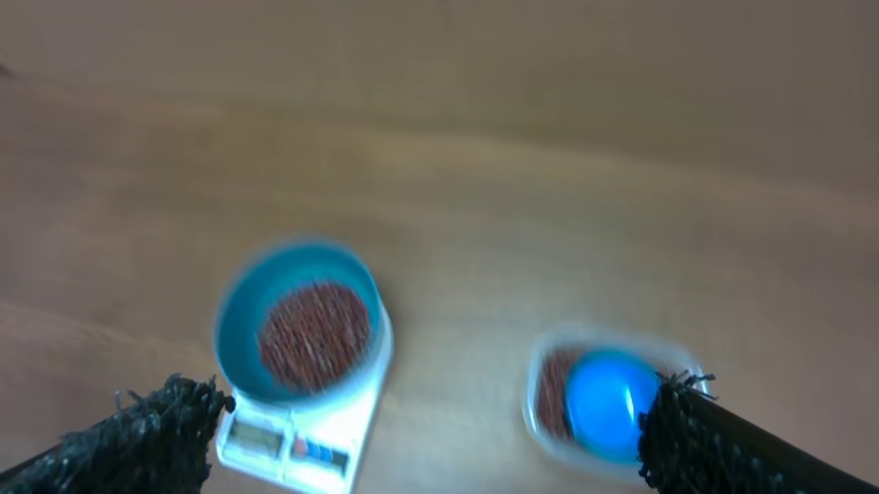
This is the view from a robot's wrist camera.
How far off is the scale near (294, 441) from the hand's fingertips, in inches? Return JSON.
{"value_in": 16.9}

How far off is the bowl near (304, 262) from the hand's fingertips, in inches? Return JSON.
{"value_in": 16.5}

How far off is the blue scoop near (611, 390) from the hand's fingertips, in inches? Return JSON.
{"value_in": 15.5}

